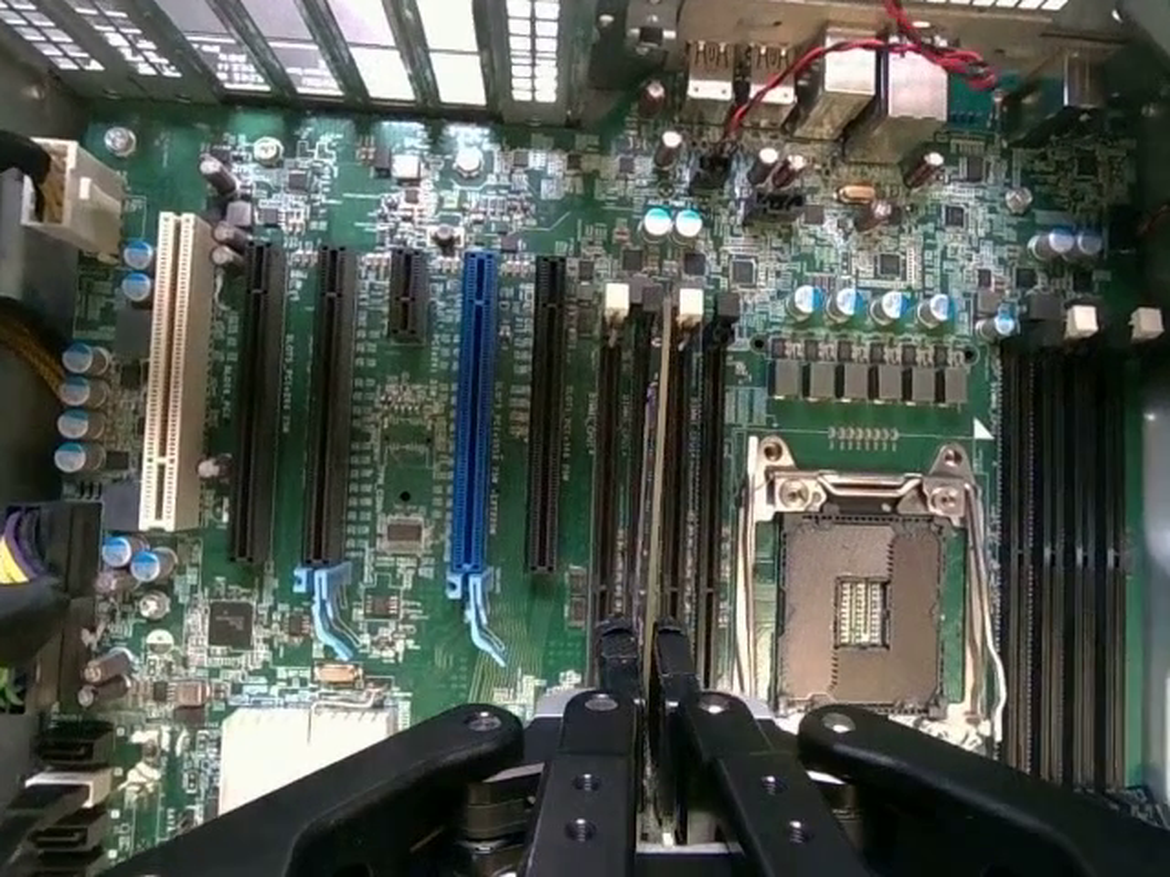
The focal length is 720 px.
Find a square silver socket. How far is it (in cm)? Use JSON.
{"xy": [860, 602], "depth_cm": 21.2}
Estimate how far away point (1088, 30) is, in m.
0.193
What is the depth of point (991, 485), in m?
0.218
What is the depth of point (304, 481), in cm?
20.3
